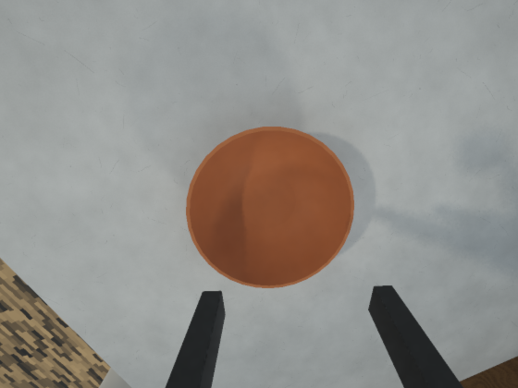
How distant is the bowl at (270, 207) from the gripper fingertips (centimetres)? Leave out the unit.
17.3

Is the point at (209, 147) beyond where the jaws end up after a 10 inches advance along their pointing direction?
No.

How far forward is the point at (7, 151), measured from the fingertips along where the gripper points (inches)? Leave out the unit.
6.4

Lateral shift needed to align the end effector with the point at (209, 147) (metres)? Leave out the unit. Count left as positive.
+0.069

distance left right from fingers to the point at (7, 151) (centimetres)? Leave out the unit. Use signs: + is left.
+24.7

